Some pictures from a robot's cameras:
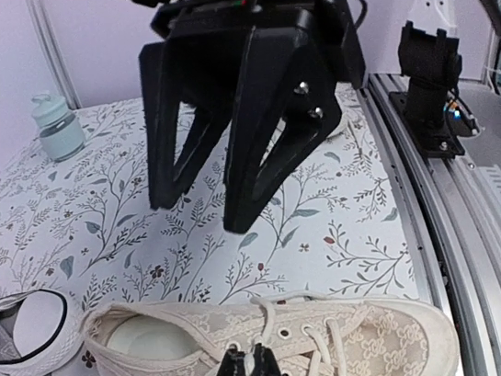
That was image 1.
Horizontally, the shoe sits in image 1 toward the right.
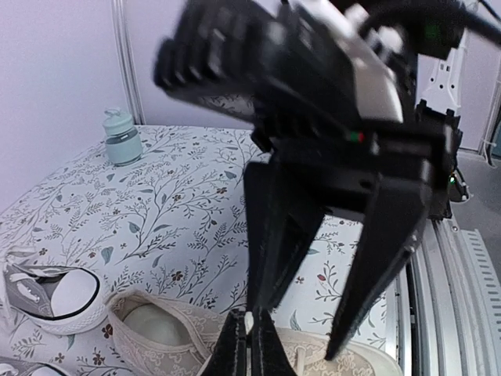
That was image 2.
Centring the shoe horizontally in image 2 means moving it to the right.
